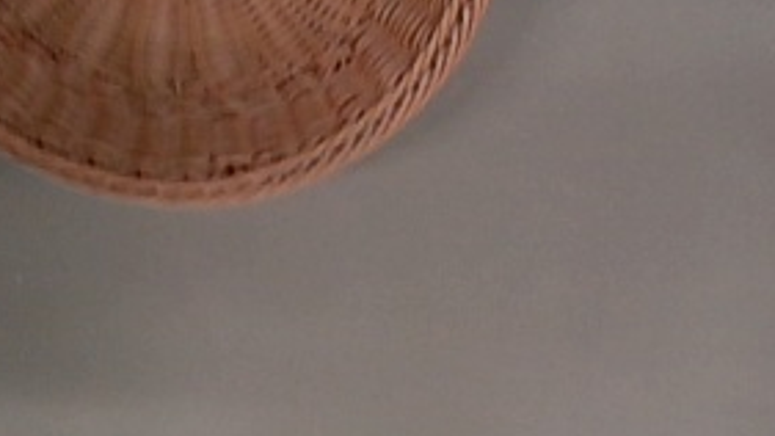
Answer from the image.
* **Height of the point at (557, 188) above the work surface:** 0 mm
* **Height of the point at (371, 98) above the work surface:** 47 mm
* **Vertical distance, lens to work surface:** 516 mm
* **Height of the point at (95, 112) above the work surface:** 24 mm
